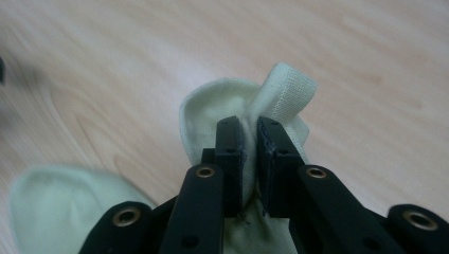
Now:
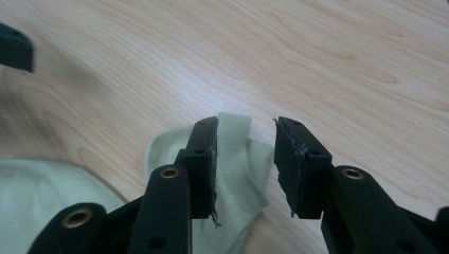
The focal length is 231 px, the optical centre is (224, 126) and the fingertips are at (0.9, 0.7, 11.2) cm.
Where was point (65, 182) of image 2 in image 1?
[104, 190]
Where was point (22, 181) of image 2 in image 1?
[62, 189]
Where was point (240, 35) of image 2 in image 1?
[272, 50]
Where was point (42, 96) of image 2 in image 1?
[76, 101]
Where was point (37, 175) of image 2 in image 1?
[77, 183]
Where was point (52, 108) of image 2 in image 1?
[86, 113]
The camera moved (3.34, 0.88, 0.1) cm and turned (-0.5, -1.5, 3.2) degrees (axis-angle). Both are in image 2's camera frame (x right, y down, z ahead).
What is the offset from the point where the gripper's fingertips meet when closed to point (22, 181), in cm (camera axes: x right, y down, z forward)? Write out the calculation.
Match in image 1: (62, 189)
Lens distortion: small
Without the rotation = (62, 189) rotated by (0.5, 1.5, -3.2) degrees = (75, 194)
Shift in x = 75 - 22 = 53 px
Pixels from centre = 75 - 224 = -149 px
Depth = (focal length * move right - pixels from centre * move ahead) / shift = (231 * 3.34 - (-149) * 0.1) / 53 = (771.54 - (-14.9)) / 53 = 786.44 / 53 = 14.8 cm
Right of the camera = (x - centre x) * depth / focal length = (22 - 224) * 14.8 / 231 = -12.9 cm
Down from the camera = (y - centre y) * depth / focal length = (181 - 126) * 14.8 / 231 = 3.5 cm
From the fingertips = (right, down, depth) - fingertips = (-12.9, 3.5, 14.8) - (0.9, 0.7, 11.2) = (-13.8, 2.8, 3.6) cm
If I closed now, would that point be between the fingertips? no
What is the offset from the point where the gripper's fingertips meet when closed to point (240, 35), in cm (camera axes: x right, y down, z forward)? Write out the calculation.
Match in image 1: (272, 50)
Lens distortion: small
Without the rotation = (272, 50) rotated by (0.5, 1.5, -3.2) degrees = (274, 45)
Shift in x = 274 - 240 = 34 px
Pixels from centre = 274 - 224 = 50 px
Depth = (focal length * move right - pixels from centre * move ahead) / shift = (231 * 3.34 - 50 * 0.1) / 34 = (771.54 - 5) / 34 = 766.54 / 34 = 22.5 cm
Right of the camera ~ 1.7 cm
Down from the camera ~ -9.0 cm
From the fingertips = (right, down, depth) - fingertips = (1.7, -9.0, 22.5) - (0.9, 0.7, 11.2) = (0.8, -9.7, 11.3) cm
If I closed now, would that point be between the fingertips? no
